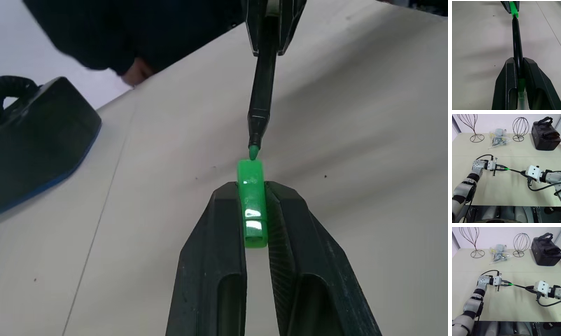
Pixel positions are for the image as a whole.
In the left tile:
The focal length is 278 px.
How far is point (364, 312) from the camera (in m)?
0.055
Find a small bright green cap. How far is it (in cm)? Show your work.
Location: (253, 203)
Endpoints: (249, 159), (256, 247)
Size in the image = sqrt((256 - 249)^2 + (247 - 159)^2) = 88 px
Physical size: about 3.1 cm
Distance = focal length * physical size / size in the image = 278 * 3.1 / 88 = 9.8 cm
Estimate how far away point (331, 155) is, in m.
0.195
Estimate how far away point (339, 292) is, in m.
0.057
